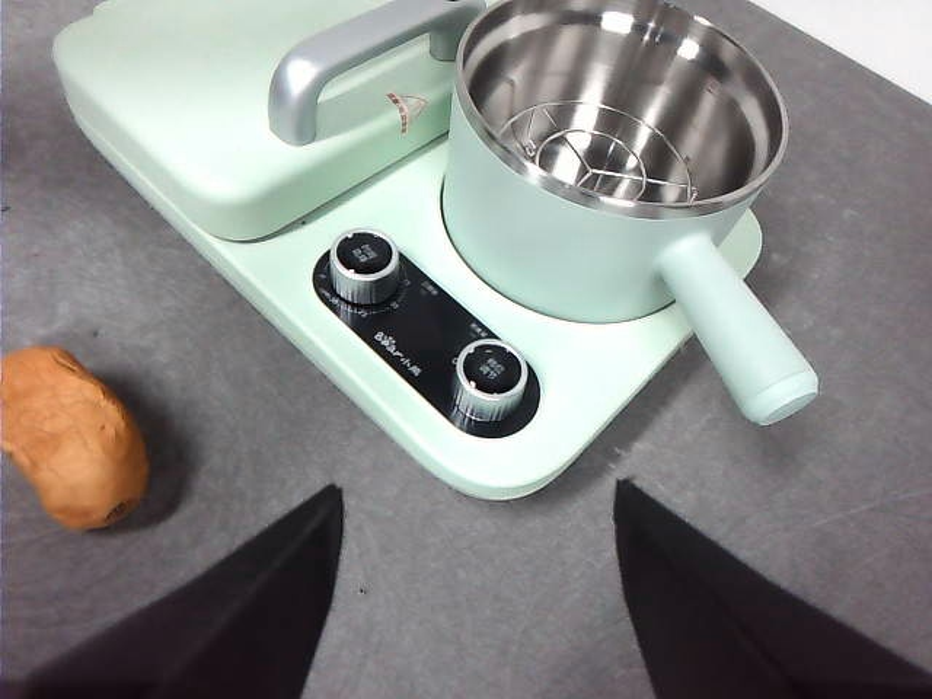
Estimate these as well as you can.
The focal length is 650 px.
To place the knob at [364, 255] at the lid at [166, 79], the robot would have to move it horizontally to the left in the image.
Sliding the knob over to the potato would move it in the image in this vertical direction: down.
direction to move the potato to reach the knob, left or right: right
